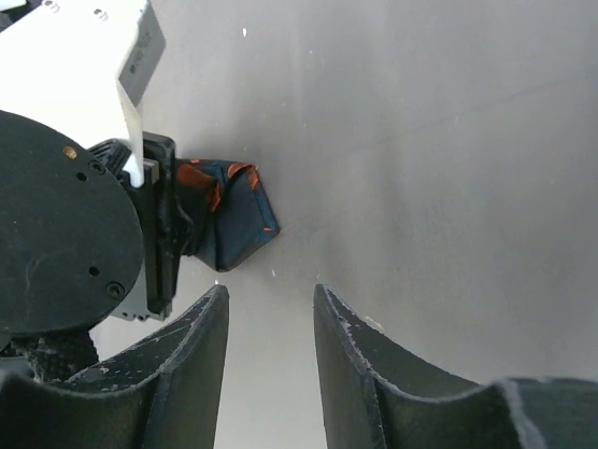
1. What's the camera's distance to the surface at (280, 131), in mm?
271 millimetres.
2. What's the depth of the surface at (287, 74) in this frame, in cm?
27.1 centimetres.
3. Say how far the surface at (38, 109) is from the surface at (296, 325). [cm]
16.7 centimetres.
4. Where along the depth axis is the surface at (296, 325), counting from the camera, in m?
0.245 metres.
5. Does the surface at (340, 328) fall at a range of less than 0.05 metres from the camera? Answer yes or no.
No.
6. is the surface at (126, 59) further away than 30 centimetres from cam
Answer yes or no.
No.
